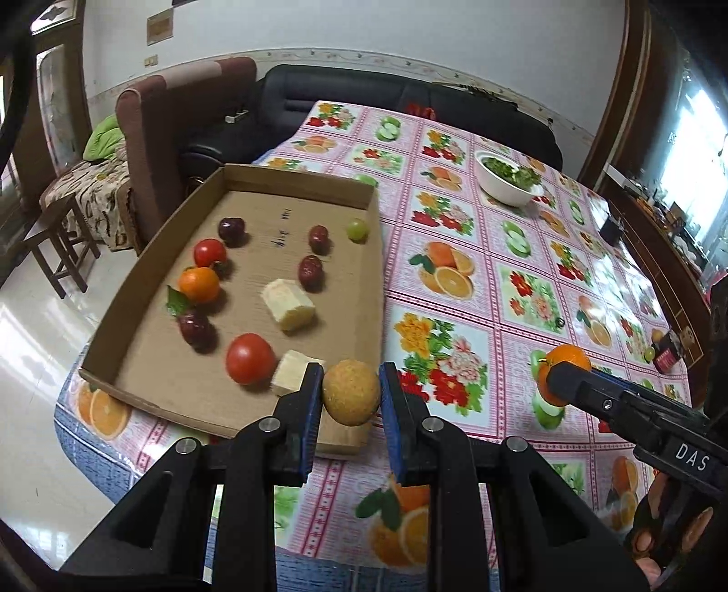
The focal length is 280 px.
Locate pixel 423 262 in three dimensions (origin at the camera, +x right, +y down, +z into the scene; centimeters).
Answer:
(7.7, -4.0, 28.9)

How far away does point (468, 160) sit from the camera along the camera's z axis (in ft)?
1.57

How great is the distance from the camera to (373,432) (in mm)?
168

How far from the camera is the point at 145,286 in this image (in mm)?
193

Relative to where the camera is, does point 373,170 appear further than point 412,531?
Yes

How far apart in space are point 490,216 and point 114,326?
0.47 metres

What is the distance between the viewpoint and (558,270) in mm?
326

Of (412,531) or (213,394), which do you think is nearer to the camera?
(412,531)

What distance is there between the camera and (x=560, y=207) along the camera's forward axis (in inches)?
18.50

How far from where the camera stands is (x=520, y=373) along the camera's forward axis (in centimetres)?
21.4

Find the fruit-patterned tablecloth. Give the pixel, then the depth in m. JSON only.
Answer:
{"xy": [455, 274], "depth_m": 0.285}

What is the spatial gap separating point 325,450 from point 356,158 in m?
0.43

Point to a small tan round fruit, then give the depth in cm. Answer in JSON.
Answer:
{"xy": [351, 392], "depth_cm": 9.7}

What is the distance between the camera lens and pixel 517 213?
402 millimetres

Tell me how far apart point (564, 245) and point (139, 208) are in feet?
5.28

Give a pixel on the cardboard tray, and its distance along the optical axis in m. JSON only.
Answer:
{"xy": [136, 278], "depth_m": 0.181}

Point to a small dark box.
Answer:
[669, 354]

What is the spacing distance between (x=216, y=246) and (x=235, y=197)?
126mm

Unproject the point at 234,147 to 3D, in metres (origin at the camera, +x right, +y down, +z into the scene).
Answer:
(-0.528, -0.688, 1.058)

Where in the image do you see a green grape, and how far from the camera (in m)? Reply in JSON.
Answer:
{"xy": [356, 228], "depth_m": 0.281}

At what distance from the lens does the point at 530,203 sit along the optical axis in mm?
446

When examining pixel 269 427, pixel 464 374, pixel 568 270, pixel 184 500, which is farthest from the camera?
pixel 568 270
